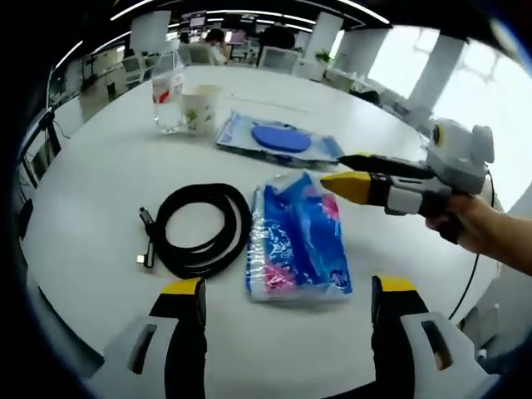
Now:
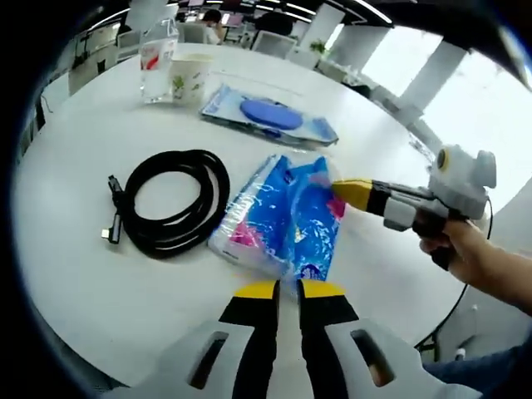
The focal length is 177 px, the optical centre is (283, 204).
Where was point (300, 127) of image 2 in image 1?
[309, 149]
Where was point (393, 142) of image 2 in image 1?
[404, 149]
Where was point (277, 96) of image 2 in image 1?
[285, 117]
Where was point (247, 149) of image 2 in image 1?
[262, 176]
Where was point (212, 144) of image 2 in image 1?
[229, 174]
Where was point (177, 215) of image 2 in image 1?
[204, 242]
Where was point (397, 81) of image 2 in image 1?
[403, 82]
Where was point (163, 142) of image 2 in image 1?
[184, 174]
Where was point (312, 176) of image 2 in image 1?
moved
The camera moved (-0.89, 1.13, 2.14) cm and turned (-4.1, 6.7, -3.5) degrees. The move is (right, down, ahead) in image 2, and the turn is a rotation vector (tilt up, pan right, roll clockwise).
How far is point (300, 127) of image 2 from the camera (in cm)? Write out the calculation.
In image 1: (309, 149)
Lens distortion: too large to triangulate
Depth by eye ≈ 27.6 cm
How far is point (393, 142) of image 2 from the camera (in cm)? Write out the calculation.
In image 1: (404, 149)
Lens distortion: too large to triangulate
Depth by eye ≈ 53.6 cm
